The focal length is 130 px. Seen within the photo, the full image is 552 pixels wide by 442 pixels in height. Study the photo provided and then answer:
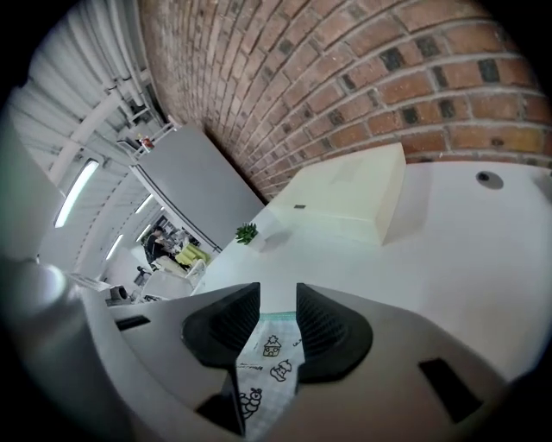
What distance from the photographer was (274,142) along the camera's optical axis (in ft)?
1.669

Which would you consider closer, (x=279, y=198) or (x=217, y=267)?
(x=279, y=198)

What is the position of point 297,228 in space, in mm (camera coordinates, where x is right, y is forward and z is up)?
(48, 336, -18)

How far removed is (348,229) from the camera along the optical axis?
7.57 inches

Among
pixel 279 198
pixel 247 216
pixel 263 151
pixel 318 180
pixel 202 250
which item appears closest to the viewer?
pixel 318 180

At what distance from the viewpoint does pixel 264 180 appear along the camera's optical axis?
0.867m

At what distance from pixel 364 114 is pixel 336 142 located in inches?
4.59

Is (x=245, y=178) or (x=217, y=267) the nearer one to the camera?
(x=217, y=267)

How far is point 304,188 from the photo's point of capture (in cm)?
33.0

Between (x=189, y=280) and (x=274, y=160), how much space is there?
4.782ft

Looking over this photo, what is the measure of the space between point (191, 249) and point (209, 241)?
2.343m

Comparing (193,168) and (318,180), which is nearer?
(318,180)

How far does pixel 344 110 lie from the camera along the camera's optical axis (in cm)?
24.4

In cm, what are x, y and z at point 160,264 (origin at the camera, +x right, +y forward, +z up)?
(-255.7, 218.4, -94.1)

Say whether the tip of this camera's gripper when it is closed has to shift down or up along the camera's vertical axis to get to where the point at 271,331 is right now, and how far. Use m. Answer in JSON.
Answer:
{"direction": "down", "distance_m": 0.101}

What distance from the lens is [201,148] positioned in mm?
750

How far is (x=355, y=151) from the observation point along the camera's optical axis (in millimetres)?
313

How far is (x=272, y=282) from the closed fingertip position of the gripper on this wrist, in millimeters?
160

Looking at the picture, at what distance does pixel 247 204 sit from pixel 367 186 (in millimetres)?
885

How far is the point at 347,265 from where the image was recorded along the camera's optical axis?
180mm

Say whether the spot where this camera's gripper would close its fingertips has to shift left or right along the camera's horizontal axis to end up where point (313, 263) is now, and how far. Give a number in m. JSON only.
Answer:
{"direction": "right", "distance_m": 0.070}

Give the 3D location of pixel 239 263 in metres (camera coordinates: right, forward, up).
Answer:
(-0.123, 0.390, -0.134)

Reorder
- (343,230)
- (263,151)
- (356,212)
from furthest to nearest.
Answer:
(263,151) > (343,230) > (356,212)

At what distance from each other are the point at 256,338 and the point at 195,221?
86.1 centimetres

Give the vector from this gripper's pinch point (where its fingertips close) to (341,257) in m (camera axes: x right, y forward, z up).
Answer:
(0.109, 0.090, -0.006)

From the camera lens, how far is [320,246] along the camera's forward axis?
24.2 centimetres

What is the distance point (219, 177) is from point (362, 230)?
92.2cm
